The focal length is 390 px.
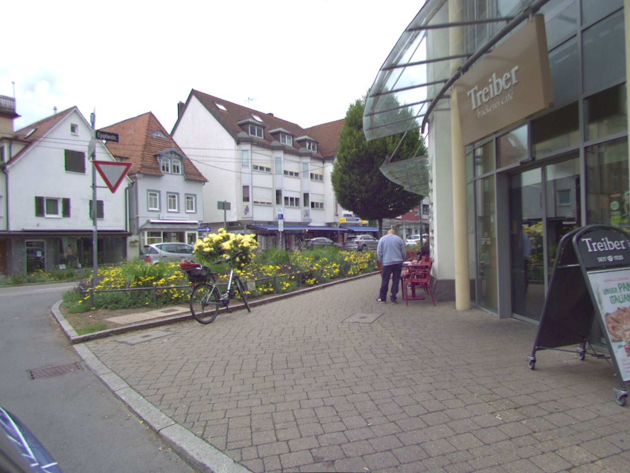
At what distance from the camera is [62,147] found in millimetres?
24460

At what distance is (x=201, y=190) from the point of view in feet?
106

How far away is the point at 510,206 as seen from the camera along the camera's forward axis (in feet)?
20.2

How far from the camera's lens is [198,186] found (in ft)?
106

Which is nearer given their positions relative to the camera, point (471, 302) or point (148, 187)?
point (471, 302)

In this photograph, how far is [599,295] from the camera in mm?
3717

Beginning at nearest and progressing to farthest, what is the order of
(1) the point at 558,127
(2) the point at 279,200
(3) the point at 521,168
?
(1) the point at 558,127 → (3) the point at 521,168 → (2) the point at 279,200

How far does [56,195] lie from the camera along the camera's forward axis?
24.1 metres

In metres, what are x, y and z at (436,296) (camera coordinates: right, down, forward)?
(2.43, 1.16, 7.74)

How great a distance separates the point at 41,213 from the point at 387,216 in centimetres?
1992

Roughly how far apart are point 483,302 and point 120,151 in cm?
3138

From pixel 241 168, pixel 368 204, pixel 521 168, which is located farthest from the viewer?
pixel 241 168

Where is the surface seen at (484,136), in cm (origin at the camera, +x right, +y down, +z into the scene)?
(242, -138, 548)

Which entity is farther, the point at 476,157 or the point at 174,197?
the point at 174,197

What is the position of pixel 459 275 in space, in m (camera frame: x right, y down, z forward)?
(2.94, 0.78, 7.88)

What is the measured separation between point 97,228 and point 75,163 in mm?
4108

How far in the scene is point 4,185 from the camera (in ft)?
73.9

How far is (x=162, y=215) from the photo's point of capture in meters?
29.6

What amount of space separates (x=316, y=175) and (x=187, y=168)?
15.2 metres

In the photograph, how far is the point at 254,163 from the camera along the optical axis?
35.8m

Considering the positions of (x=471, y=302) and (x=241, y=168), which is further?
(x=241, y=168)

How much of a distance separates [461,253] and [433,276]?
6.31ft

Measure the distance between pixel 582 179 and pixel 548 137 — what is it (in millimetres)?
1464
